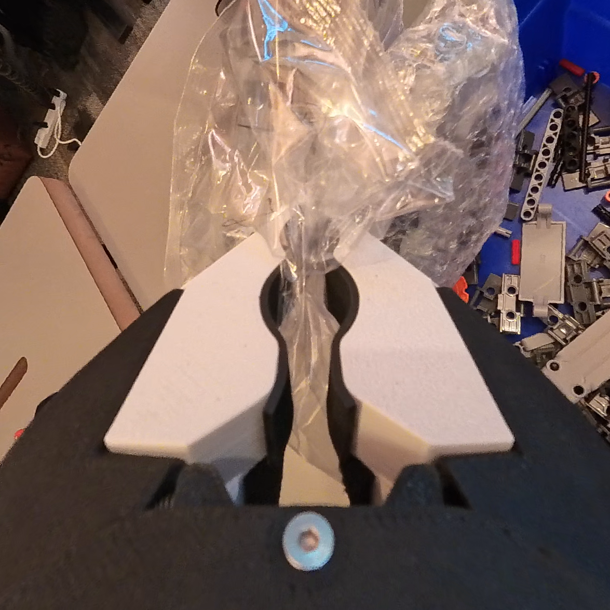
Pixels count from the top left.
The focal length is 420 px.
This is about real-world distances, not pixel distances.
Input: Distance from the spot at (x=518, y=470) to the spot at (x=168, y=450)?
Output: It's about 2.0 inches.
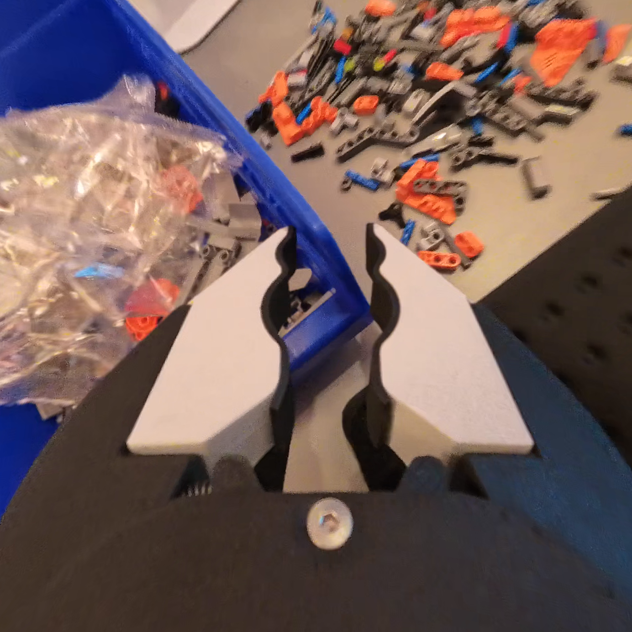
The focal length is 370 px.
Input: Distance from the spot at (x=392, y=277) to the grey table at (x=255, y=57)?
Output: It's about 10.9 inches.
